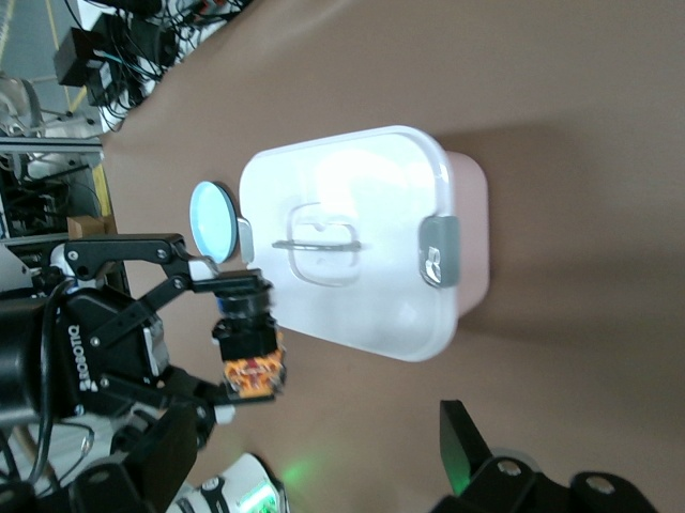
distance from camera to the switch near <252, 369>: 0.309 meters
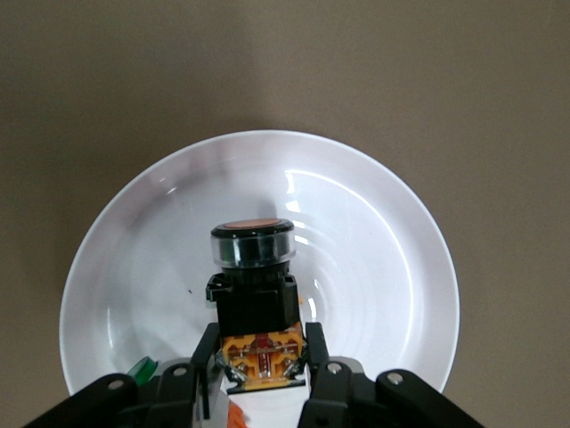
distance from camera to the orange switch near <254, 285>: 0.139 meters
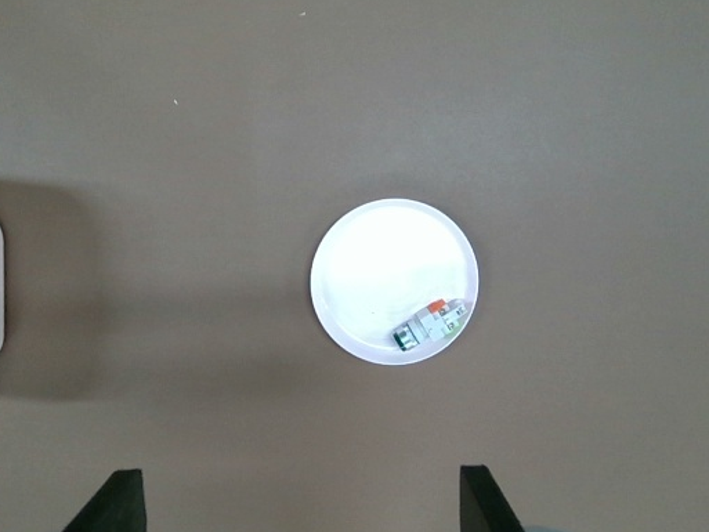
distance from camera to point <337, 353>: 0.616 meters
